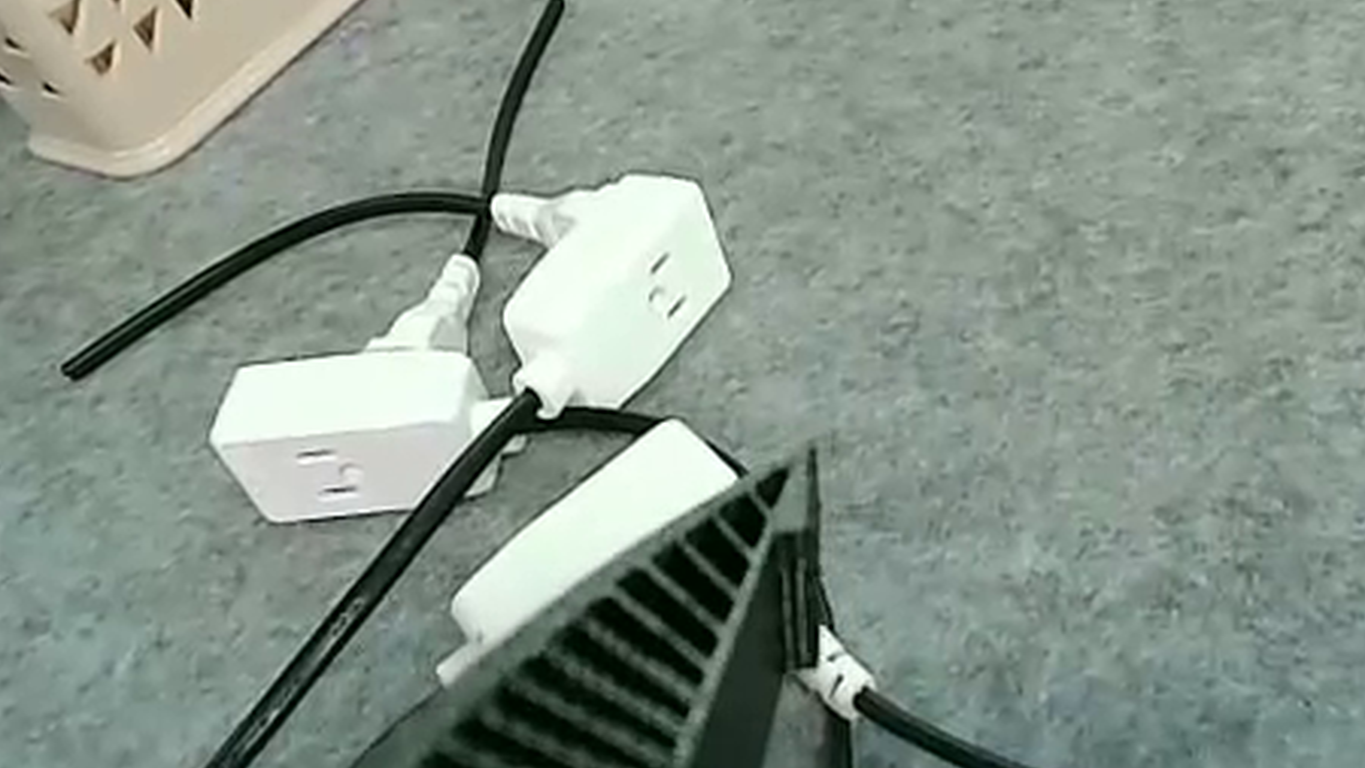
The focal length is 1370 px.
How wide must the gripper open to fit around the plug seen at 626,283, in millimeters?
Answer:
33
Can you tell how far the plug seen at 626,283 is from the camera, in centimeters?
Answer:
27.0
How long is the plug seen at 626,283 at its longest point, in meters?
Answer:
0.054
